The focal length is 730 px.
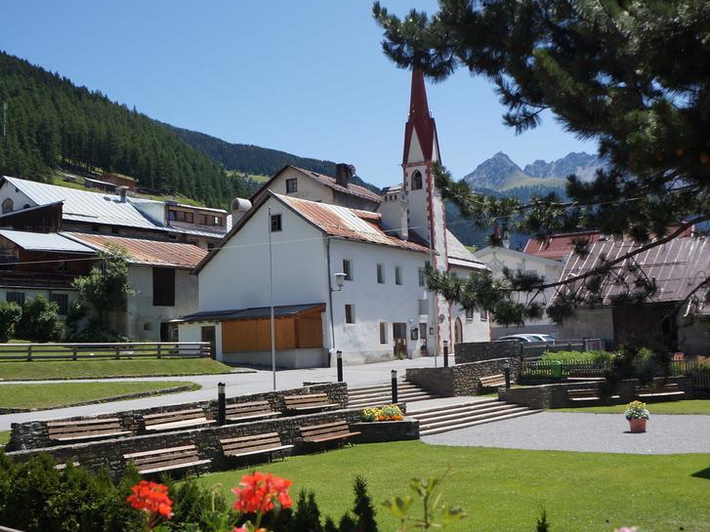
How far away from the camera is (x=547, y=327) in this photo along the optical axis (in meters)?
58.6

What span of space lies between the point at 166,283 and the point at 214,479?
117 feet

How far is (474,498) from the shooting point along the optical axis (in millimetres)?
11786

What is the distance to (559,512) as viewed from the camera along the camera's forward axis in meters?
10.7

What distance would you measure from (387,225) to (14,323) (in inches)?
904

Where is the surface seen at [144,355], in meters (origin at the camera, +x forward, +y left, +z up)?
(36.70, 10.39, -4.44)

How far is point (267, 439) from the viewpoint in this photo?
1777 cm

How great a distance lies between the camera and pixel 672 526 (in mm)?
9714

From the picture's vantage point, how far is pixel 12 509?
762 cm

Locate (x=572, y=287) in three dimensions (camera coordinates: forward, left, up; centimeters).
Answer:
(802, -242, -24)

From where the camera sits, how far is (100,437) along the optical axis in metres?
16.6

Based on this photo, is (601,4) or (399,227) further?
(399,227)

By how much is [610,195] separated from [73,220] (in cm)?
5324

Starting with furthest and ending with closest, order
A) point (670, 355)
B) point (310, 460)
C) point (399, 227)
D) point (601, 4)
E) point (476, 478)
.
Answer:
point (399, 227)
point (310, 460)
point (476, 478)
point (670, 355)
point (601, 4)

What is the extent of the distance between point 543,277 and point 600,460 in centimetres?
928

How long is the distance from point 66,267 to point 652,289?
4627cm

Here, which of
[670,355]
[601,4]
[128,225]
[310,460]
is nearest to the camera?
[601,4]

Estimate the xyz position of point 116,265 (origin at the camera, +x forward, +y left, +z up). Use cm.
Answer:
(4460, 1425, 6)

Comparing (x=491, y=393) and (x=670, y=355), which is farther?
(x=491, y=393)

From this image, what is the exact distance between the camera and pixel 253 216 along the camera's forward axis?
42.6 metres

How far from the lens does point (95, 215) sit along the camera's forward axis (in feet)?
189

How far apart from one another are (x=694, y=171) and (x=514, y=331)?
170ft

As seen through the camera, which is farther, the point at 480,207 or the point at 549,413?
the point at 549,413
